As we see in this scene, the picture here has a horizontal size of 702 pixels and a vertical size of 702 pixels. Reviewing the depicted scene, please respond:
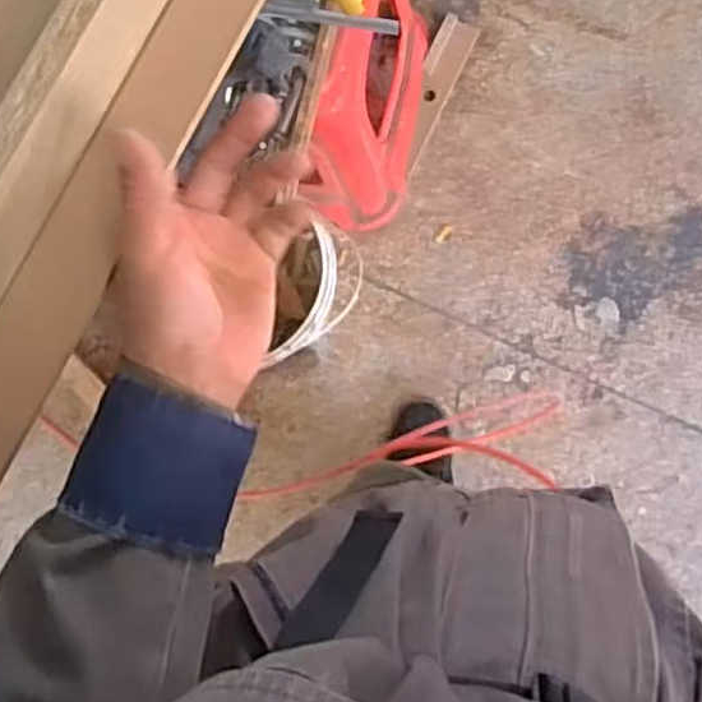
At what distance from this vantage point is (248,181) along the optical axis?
1.510 ft

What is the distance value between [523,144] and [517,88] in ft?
0.353

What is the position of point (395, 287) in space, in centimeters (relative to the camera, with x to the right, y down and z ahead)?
(8.2, -11.9, 148.3)

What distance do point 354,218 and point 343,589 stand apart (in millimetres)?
1027

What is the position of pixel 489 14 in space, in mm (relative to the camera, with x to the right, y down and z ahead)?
(260, -631, 1471)

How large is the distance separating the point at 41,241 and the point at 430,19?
1.222 meters

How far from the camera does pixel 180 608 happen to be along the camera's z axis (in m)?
0.427

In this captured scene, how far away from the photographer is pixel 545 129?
147.5 centimetres

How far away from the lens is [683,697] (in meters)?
0.447

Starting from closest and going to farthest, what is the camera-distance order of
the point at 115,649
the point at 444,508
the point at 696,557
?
the point at 115,649, the point at 444,508, the point at 696,557

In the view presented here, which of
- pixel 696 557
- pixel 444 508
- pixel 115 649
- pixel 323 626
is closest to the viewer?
pixel 115 649

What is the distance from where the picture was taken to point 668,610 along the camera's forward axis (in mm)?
527

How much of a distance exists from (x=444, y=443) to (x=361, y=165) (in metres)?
0.438

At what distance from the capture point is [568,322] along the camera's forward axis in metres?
1.466

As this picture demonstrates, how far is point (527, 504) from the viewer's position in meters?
0.619

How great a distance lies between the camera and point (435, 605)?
46.7cm

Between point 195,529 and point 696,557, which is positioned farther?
point 696,557

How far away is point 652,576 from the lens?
1.809ft

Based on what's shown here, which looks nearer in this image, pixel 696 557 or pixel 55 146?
pixel 55 146

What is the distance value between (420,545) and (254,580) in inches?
3.87

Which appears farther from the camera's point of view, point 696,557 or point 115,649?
point 696,557

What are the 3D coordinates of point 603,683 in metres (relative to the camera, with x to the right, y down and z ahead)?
(0.125, 0.159, 0.430)

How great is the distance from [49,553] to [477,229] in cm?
116.1
